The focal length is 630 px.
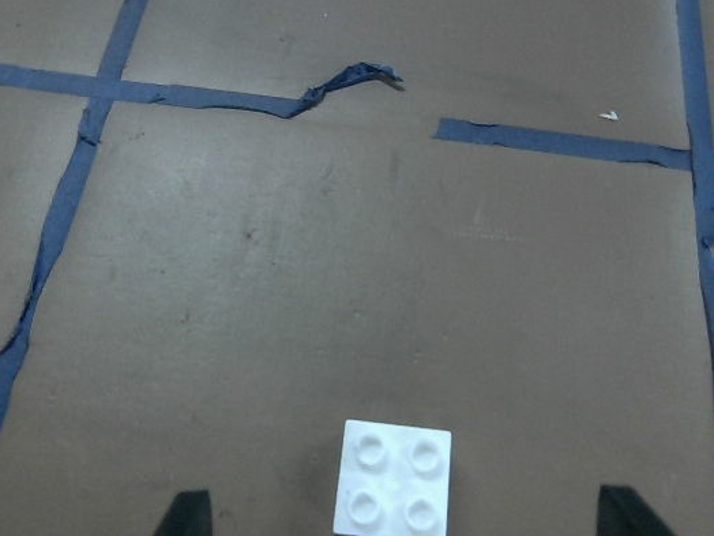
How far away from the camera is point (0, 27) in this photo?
27.0cm

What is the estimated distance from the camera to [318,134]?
0.825 feet

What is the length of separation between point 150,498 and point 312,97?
15.9 centimetres

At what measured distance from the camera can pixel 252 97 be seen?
25.7 centimetres

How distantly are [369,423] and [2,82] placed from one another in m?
0.20

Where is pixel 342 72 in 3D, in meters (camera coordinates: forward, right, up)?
(0.260, -0.006, 0.080)

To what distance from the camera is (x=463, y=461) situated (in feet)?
0.67

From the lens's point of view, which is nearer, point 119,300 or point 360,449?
point 360,449

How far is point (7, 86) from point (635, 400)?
10.54 inches

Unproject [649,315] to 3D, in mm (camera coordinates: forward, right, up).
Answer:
(224, 103, -17)

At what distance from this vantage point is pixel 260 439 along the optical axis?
0.672ft

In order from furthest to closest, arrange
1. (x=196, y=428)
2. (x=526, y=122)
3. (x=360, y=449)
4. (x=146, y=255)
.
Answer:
(x=526, y=122) > (x=146, y=255) > (x=196, y=428) > (x=360, y=449)

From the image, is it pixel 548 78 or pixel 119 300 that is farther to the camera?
pixel 548 78

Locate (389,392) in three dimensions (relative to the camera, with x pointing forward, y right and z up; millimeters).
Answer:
(211, 11, -41)

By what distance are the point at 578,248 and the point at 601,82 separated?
0.08 m

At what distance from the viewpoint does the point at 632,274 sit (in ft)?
0.75

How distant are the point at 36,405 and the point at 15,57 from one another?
0.15 meters

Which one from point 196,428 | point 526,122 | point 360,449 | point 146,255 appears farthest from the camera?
point 526,122

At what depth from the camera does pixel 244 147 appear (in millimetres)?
249

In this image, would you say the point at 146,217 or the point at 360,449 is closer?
the point at 360,449

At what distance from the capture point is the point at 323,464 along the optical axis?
0.663 ft

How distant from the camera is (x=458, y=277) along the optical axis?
0.23 m

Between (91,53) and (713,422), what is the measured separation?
275 mm
